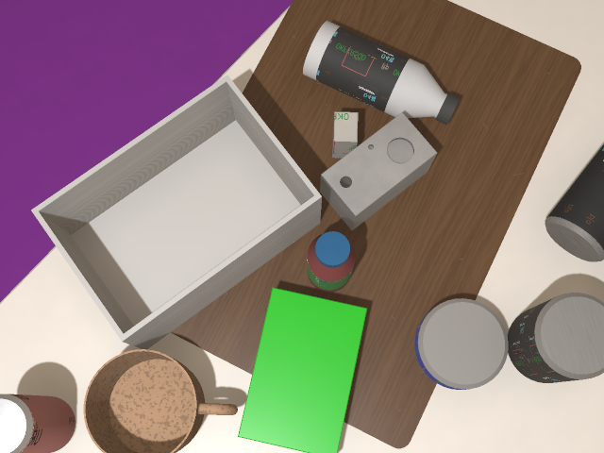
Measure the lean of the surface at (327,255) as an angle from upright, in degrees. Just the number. 90
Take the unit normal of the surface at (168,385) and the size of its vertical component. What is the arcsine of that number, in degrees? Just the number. 90
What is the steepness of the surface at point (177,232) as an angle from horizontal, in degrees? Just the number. 0
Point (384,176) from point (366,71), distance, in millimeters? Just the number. 110
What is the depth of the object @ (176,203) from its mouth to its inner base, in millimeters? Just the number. 103
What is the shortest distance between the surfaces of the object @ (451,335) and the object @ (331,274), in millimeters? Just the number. 81
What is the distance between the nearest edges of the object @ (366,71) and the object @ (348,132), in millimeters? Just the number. 23
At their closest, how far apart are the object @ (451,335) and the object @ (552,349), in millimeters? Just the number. 5
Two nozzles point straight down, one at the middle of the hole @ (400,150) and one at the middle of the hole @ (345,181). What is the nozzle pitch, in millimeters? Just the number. 61
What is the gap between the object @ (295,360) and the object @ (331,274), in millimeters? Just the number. 12
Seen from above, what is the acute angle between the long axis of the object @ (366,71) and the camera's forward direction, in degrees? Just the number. 62
